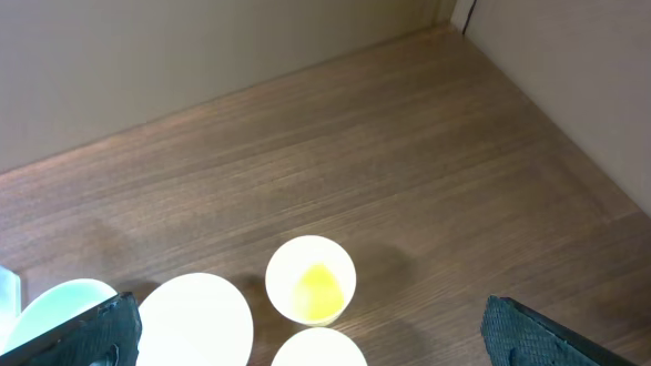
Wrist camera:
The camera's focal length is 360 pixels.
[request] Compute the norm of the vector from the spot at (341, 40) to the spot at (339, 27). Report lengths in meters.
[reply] 0.023 metres or so.
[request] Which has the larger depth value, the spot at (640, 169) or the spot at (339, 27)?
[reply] The spot at (339, 27), it's more distant.
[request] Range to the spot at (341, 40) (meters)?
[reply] I'd say 0.554 metres.
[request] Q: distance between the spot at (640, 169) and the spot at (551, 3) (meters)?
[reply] Looks like 0.223 metres.
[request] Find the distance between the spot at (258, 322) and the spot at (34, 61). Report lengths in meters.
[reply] Best guess: 0.383 metres.
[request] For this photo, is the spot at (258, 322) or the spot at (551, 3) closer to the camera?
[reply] The spot at (258, 322), by the look of it.
